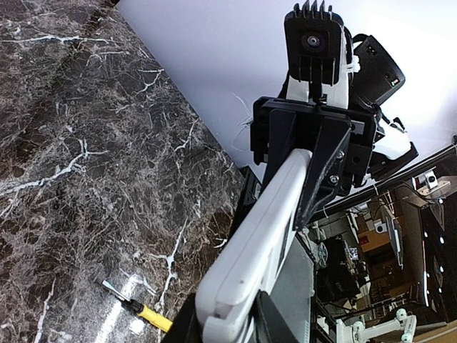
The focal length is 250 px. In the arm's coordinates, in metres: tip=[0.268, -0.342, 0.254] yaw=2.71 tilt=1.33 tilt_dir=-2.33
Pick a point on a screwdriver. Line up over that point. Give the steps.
Screwdriver: at (141, 310)
Going straight down, the gripper lands at: (58, 311)
Offset right in the image ~ 0.108 m
Offset up in the image ~ 0.033 m
Image right, in the arm's axes = (cos(yaw), sin(yaw)) = (cos(2.71), sin(2.71)) = (-0.908, 0.418)
Image up, in the arm's axes = (-sin(yaw), cos(yaw)) = (-0.418, -0.908)
Move = offset right * image right + offset up * image up = 0.108 * (-0.908, 0.418) + 0.033 * (-0.418, -0.908) = (-0.112, 0.015) m
Target = tip + move = (0.268, -0.342) + (-0.112, 0.015) = (0.156, -0.327) m
Distance to move = sqrt((-0.112)**2 + 0.015**2) = 0.113 m
Lined up already (within 0.02 m)? 0.113 >= 0.02, so no
